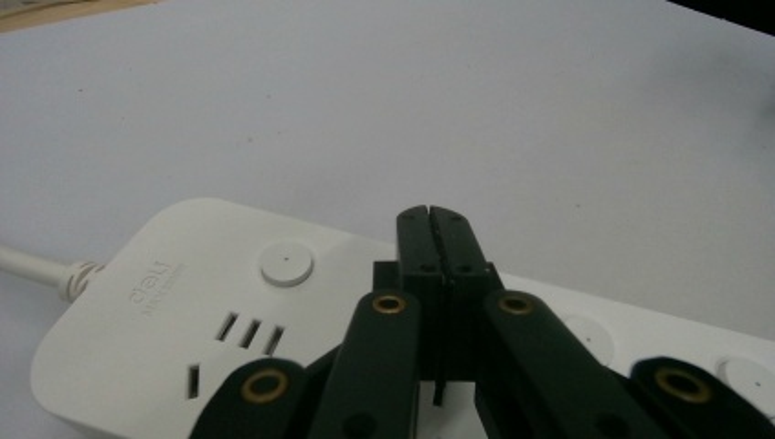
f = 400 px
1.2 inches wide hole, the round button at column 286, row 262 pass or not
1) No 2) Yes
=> 2)
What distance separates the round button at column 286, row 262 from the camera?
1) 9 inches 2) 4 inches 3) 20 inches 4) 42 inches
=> 2)
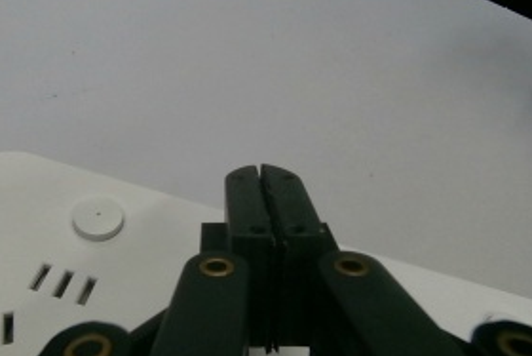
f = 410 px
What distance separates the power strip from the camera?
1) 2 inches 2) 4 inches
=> 2)
